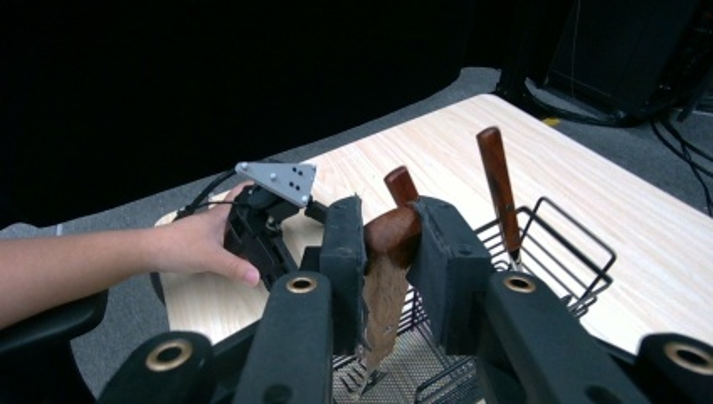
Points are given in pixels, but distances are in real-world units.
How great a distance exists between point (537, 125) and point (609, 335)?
349 mm

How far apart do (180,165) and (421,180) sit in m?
0.893

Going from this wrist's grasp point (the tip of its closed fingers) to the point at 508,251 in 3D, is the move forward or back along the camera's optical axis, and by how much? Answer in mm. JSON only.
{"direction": "forward", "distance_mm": 171}

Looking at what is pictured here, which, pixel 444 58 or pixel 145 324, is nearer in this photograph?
pixel 145 324

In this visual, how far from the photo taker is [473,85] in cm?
176.9

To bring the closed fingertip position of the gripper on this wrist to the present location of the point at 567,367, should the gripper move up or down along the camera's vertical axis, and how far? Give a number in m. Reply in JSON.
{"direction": "down", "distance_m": 0.016}

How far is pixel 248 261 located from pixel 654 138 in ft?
5.848

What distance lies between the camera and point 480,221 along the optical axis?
0.452 metres

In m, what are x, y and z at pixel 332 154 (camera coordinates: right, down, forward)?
(-0.037, -0.074, 0.568)

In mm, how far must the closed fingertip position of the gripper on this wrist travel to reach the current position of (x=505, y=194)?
179

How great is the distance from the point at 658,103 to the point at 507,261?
1.587m

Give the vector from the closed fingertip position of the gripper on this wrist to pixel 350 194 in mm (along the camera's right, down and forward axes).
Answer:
(-16, -16, 390)

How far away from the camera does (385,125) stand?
1.542 metres

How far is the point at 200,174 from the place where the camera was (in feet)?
3.900

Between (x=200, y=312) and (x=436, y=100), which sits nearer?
(x=200, y=312)

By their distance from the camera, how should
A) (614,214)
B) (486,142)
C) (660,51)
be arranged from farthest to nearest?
(660,51) > (614,214) > (486,142)

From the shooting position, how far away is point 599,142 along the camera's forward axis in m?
1.503

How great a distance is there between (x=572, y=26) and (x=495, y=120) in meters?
1.258

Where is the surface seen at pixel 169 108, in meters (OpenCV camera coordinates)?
(-0.520, -0.259, 1.013)

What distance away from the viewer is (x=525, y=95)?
5.415 feet

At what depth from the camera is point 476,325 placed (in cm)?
7.8

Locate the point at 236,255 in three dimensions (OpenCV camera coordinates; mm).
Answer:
(-121, 54, 370)

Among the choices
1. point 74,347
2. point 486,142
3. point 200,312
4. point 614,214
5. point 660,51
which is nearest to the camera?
point 486,142

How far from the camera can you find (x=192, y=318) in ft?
1.265

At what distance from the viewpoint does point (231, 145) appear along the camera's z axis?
1.188 m

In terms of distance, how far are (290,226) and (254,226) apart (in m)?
0.116
